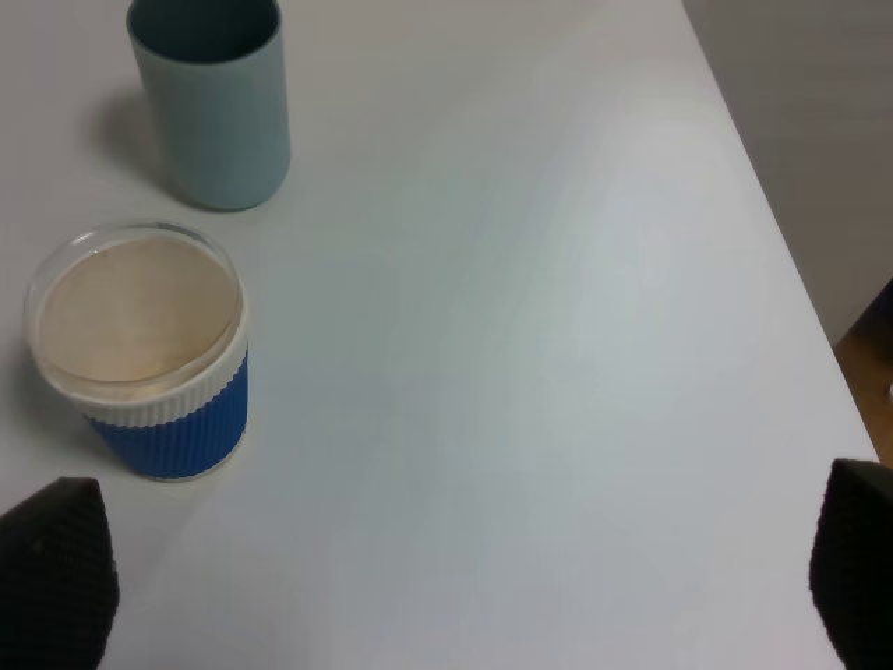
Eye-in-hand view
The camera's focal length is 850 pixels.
longest side of the blue-banded cup (millimeters): 99
the blue-banded cup camera distance (millimeters): 292
